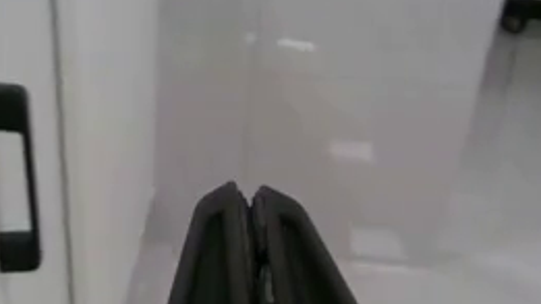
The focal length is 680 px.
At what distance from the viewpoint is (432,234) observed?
54.72 inches

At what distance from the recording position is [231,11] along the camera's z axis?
1.228 m

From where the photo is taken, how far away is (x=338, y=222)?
4.564 feet

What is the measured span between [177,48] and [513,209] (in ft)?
2.710

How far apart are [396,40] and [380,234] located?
15.24 inches

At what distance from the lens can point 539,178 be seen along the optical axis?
5.551 ft

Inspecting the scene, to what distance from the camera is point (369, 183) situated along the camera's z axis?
1377mm

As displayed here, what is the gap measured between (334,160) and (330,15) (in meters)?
0.283

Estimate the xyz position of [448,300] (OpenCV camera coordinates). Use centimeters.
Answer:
(32.5, 27.7, 126.4)

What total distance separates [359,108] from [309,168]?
0.152 meters

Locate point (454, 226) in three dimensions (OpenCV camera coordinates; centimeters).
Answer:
(38.8, 16.4, 148.3)

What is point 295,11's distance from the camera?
123.0 cm

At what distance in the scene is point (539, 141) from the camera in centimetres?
186.4

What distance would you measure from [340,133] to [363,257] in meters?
0.259

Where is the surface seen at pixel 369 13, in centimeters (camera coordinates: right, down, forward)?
(16.8, -23.4, 123.4)

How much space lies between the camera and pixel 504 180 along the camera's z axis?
1.670 metres

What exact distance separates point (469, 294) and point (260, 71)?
567 mm

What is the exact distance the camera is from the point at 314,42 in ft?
4.118
